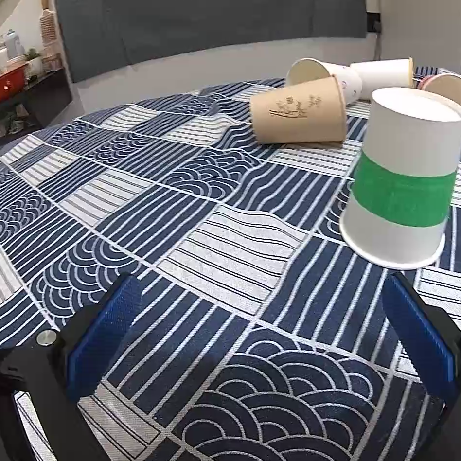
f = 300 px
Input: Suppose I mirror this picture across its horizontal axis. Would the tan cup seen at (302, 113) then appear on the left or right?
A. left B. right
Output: B
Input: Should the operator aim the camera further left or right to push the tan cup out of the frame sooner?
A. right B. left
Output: B
